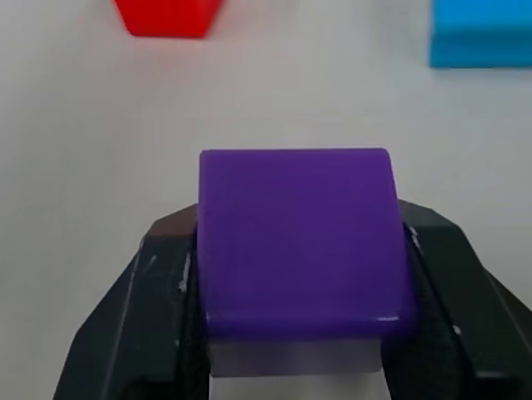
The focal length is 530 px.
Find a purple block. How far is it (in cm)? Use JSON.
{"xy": [298, 239], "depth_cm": 7.3}
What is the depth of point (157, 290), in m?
0.06
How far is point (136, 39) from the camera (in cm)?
19.0
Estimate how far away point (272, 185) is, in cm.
7.8
